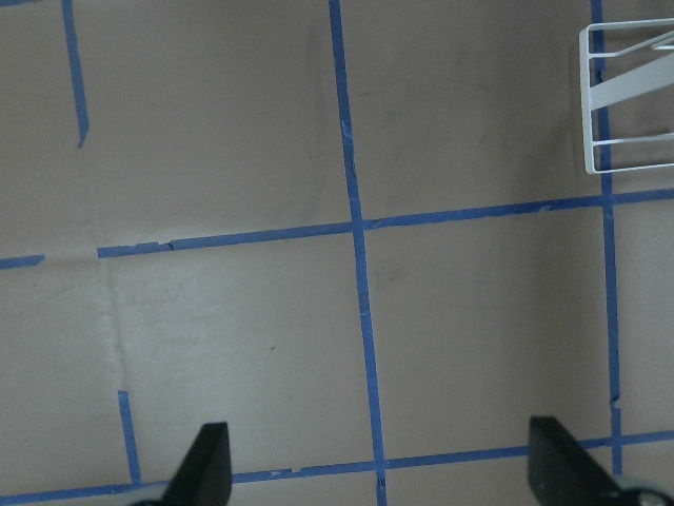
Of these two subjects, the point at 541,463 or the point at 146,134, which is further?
the point at 146,134

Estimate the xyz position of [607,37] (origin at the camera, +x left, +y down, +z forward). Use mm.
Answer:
(-245, -198, 446)

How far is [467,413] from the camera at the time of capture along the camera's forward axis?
1.586ft

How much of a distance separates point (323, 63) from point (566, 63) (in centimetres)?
22.3

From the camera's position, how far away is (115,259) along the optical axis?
470 mm

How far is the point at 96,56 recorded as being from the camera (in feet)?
1.478

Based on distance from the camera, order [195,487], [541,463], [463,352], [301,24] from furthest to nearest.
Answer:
[463,352], [301,24], [541,463], [195,487]

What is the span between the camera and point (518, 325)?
47.4 cm

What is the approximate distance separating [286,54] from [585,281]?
0.354m

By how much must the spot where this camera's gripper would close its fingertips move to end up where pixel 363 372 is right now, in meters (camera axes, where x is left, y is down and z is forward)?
(-0.012, 0.059, 0.320)

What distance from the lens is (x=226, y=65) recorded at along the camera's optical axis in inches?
17.76

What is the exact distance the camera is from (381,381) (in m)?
0.481

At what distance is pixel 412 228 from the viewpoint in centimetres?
46.6

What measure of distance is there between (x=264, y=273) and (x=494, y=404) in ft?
0.850

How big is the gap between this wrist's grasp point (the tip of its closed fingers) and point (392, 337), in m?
0.319

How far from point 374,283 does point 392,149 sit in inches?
5.02

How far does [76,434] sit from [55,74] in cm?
34.9

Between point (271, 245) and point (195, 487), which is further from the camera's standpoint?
point (271, 245)

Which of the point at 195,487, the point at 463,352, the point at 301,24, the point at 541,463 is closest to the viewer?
the point at 195,487

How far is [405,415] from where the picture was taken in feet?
1.588

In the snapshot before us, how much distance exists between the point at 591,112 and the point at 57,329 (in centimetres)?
54.4

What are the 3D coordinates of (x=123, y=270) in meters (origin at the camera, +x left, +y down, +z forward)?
(0.207, 0.017, 0.471)

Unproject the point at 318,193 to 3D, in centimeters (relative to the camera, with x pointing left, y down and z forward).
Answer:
(1.9, -5.6, 46.3)

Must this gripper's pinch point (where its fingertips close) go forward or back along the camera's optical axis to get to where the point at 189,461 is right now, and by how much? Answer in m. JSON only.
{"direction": "back", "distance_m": 0.039}

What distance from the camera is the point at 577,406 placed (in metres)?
0.482

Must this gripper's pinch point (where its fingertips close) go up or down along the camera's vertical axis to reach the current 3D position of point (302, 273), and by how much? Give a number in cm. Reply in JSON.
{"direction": "up", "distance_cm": 3.8}

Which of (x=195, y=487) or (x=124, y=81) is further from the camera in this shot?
(x=124, y=81)
